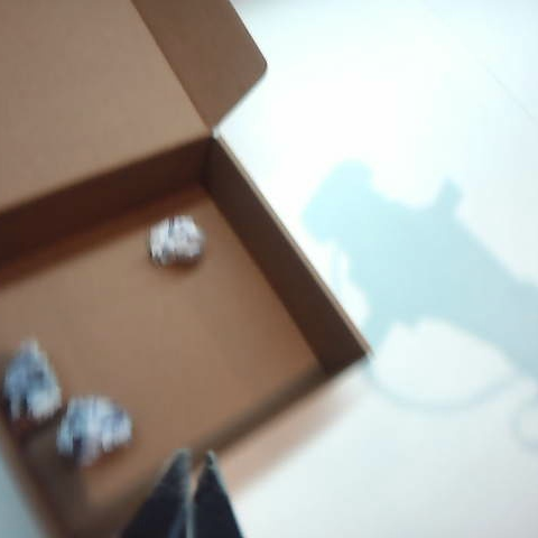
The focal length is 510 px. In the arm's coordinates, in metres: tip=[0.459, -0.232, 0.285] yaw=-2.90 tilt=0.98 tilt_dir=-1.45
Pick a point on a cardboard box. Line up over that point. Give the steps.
Cardboard box: at (47, 126)
Spot straight below the gripper: (151, 509)
Offset right in the image ~ -0.087 m
Offset up in the image ~ 0.210 m
Image right, in the arm's axes = (cos(yaw), sin(yaw)) = (cos(-2.90), sin(-2.90)) = (-0.971, -0.239)
Image up, in the arm's axes = (-sin(yaw), cos(yaw)) = (0.239, -0.971)
Move = offset right * image right + offset up * image up = -0.087 * (-0.971, -0.239) + 0.210 * (0.239, -0.971) = (0.135, -0.183) m
Target = tip + move = (0.459, -0.232) + (0.135, -0.183) = (0.594, -0.415) m
Length of the move = sqrt(0.135**2 + (-0.183)**2) = 0.227 m
Lined up before the move (within 0.02 m)? 0.227 >= 0.02, so no
